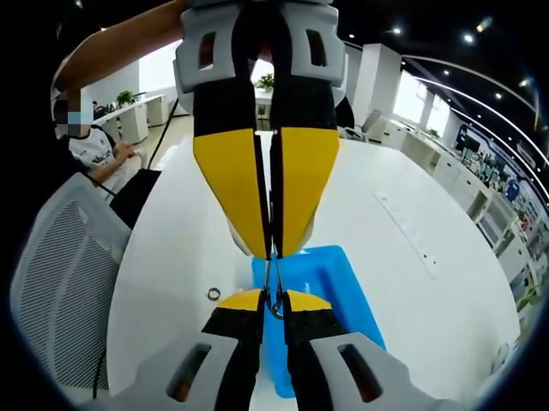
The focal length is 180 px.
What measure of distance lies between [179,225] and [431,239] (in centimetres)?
57.5

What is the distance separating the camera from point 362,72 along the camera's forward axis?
291.3cm

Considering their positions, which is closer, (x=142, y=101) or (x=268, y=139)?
(x=268, y=139)

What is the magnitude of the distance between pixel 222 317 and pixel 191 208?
30.0cm

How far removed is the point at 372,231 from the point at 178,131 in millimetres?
3583

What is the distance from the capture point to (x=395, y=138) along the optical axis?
2519 mm

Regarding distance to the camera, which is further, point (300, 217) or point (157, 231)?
point (157, 231)

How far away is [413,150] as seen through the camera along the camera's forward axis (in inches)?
87.04

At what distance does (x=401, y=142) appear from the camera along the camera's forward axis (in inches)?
91.58

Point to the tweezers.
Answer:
[268,276]

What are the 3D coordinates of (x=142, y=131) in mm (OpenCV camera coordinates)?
(-2513, -1480, 2495)

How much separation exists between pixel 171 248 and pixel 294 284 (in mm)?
201

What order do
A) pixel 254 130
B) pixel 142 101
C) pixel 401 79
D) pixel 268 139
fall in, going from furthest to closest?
pixel 401 79 > pixel 142 101 > pixel 268 139 > pixel 254 130

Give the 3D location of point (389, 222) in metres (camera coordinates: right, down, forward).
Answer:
(0.262, 0.029, 0.366)

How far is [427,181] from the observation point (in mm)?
622

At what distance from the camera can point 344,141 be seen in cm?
77.8

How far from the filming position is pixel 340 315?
20.2cm

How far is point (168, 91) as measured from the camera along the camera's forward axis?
10.032 ft
